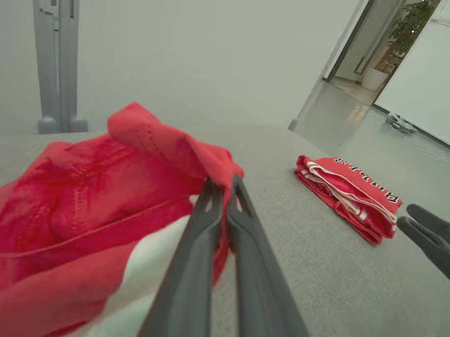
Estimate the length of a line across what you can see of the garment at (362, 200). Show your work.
Physical span ~ 17.8 cm
Endpoints: (316, 160), (395, 229)
Span in the image = sqrt((395 - 316)**2 + (229 - 160)**2) = 105 px
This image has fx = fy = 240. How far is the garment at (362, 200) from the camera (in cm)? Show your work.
Distance from the camera = focal length * physical span / span in the image = 240 * 17.8 / 105 = 40.7 cm
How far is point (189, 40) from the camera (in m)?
0.64
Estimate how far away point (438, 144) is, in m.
2.95
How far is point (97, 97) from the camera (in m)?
0.61
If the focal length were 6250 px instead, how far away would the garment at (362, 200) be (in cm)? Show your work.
Distance from the camera = focal length * physical span / span in the image = 6250 * 17.8 / 105 = 1059.5 cm
